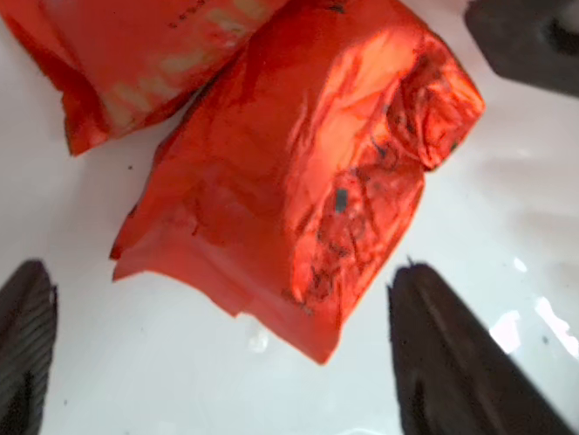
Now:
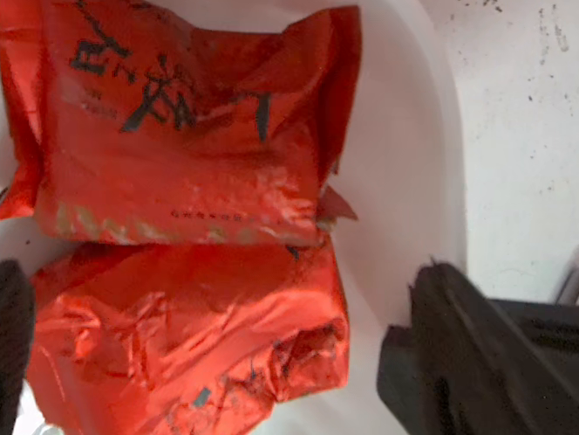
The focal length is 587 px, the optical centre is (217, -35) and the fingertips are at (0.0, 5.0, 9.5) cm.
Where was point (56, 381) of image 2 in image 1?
[213, 263]
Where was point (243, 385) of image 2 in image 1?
[378, 167]
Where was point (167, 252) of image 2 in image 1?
[223, 83]
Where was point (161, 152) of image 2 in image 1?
out of view
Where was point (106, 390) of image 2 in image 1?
[241, 242]
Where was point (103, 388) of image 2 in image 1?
[238, 243]
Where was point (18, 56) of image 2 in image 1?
[19, 9]
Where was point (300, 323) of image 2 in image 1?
[391, 73]
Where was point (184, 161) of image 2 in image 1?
out of view
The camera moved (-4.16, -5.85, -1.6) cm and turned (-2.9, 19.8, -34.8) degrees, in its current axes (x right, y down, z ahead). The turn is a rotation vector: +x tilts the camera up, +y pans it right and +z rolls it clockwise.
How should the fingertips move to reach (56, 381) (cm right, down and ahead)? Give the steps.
In image 1: (213, 263)
Lens distortion: small
With the camera's turn undone = (213, 263) rotated by (2.9, -19.8, 34.8) degrees = (-167, 136)
Shift in y = 136 - 381 = -245 px
Pixels from centre = 136 - (-35) = 171 px
Depth = (focal length × move down - pixels from centre × move ahead) / shift = (587 × (-5.85) - 171 × (-1.6)) / (-245) = (-3433.95 - (-273.6)) / (-245) = -3160.35 / (-245) = 12.9 cm
Right of the camera ≈ -3.6 cm
Down from the camera ≈ 8.6 cm
From the fingertips = (right, down, depth) - fingertips = (-3.6, 8.6, 12.9) - (0.0, 5.0, 9.5) = (-3.6, 3.6, 3.4) cm
Is that point where the fingertips would close? no
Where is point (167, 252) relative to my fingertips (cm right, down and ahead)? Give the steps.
In image 1: (223, 83)
Lens distortion: small
With the camera's turn undone = (223, 83) rotated by (2.9, -19.8, 34.8) degrees = (-40, -20)
Shift in y = -20 - 252 = -272 px
Pixels from centre = -20 - (-35) = 15 px
Depth = (focal length × move down - pixels from centre × move ahead) / shift = (587 × (-5.85) - 15 × (-1.6)) / (-272) = (-3433.95 - (-24)) / (-272) = -3409.95 / (-272) = 12.5 cm
Right of the camera ≈ -1.1 cm
Down from the camera ≈ 5.7 cm
From the fingertips = (right, down, depth) - fingertips = (-1.1, 5.7, 12.5) - (0.0, 5.0, 9.5) = (-1.1, 0.7, 3.0) cm
Is that point where the fingertips would close? no
